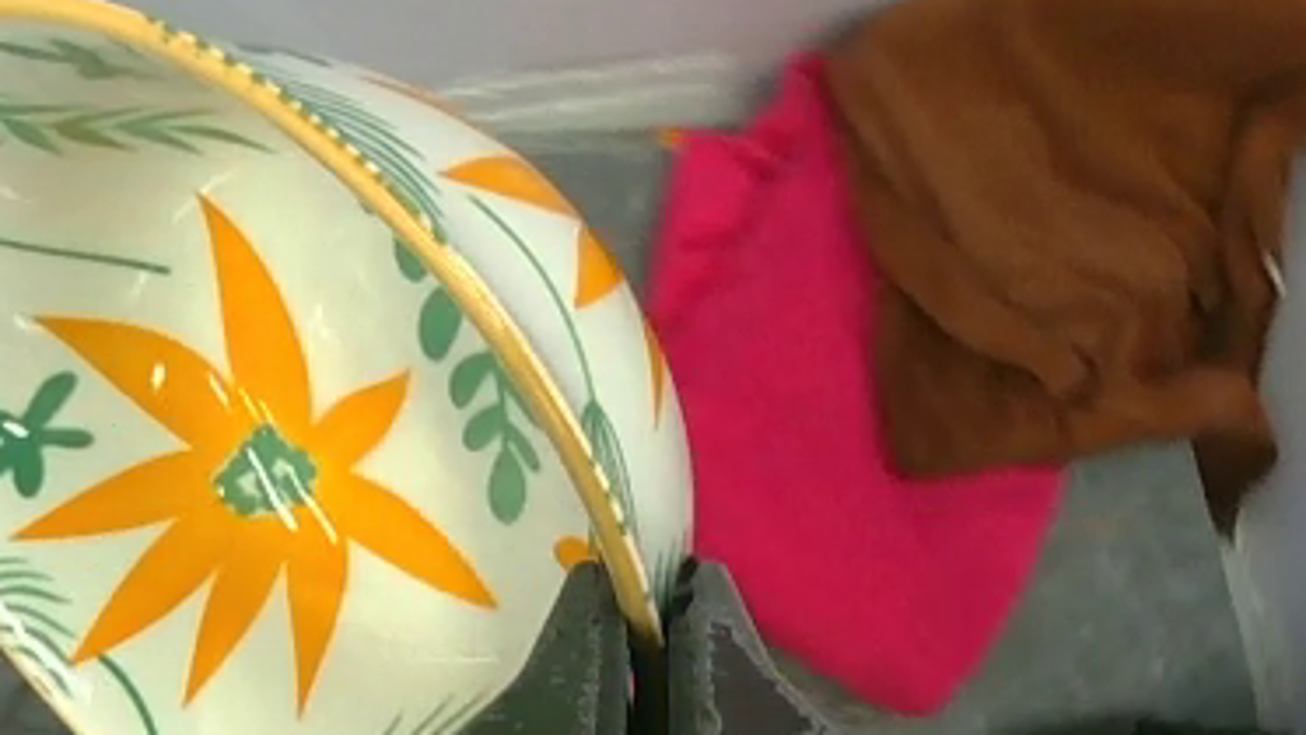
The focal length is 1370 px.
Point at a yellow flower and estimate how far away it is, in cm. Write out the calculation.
Location: (264, 502)
Opposite edges: (105, 533), (404, 373)
Apparent size = sqrt((404 - 105)**2 + (533 - 373)**2) = 339 px
Physical size ~ 4.9 cm
Distance from the camera = focal length * physical size / apparent size = 1370 * 4.9 / 339 = 19.8 cm
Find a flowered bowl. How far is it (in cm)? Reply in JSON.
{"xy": [264, 390], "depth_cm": 19.3}
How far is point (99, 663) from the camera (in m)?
0.191
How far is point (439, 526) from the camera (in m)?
0.191
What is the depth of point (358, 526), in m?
0.196
